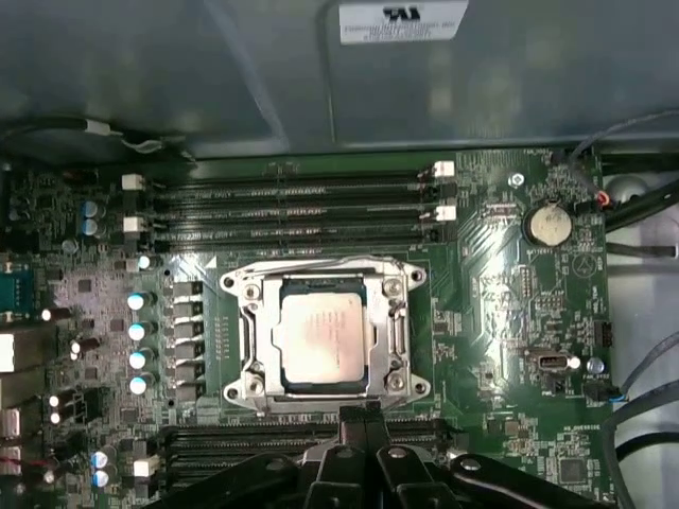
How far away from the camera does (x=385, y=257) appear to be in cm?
20.8

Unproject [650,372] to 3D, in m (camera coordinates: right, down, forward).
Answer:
(0.167, 0.061, 0.222)

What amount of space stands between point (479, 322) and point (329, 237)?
8.6cm

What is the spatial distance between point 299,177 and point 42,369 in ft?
0.530

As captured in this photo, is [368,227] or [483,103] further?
[368,227]

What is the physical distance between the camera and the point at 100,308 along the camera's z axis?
0.213m

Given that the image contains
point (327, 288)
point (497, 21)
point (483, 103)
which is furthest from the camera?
point (327, 288)

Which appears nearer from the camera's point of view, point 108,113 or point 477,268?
point 108,113

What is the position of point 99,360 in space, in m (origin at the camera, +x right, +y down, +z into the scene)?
(-0.121, 0.052, 0.213)

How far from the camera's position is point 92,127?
0.170m

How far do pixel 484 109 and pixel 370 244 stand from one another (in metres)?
0.080

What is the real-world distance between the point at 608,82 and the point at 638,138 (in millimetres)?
85

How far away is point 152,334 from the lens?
213mm

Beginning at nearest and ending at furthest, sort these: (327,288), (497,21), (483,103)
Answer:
1. (497,21)
2. (483,103)
3. (327,288)

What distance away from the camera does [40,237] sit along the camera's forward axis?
8.44 inches

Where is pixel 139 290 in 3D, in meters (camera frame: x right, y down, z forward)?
(-0.100, 0.016, 0.213)

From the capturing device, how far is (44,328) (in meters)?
0.205

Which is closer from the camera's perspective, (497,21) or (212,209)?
(497,21)

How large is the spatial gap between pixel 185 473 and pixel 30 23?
0.195 meters

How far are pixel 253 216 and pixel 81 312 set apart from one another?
0.101 m

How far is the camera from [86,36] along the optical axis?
0.345ft

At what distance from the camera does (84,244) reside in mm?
214

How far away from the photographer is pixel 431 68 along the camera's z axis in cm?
12.8
